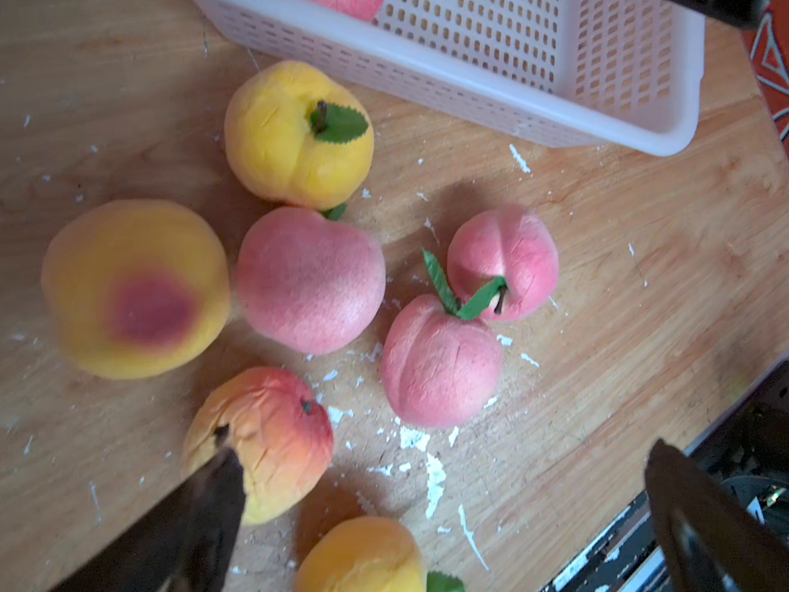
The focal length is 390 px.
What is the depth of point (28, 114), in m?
0.21
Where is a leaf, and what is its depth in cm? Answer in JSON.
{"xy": [470, 312], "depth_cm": 22.7}
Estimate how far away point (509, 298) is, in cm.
24.6
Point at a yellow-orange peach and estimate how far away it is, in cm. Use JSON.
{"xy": [279, 431], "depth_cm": 18.6}
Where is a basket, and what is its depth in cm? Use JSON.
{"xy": [558, 61], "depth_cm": 35.1}
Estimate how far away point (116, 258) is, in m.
0.16
